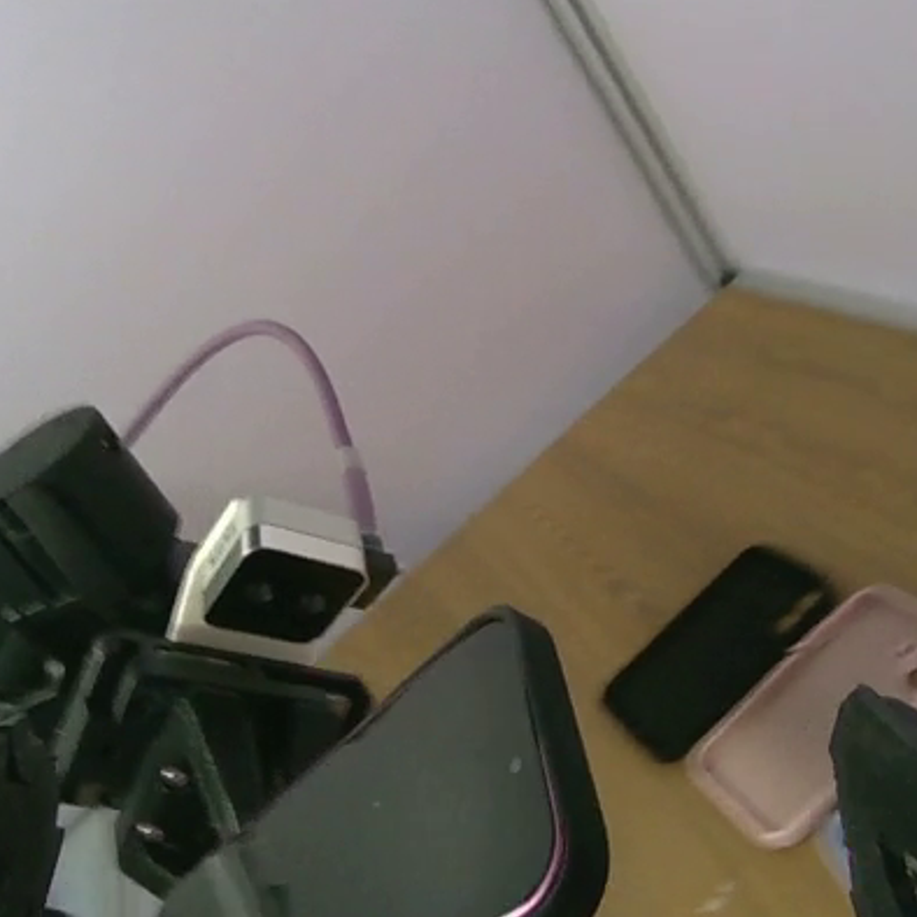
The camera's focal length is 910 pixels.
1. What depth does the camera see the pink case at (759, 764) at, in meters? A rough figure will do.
About 0.49 m.
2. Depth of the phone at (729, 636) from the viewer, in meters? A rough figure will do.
0.56 m.
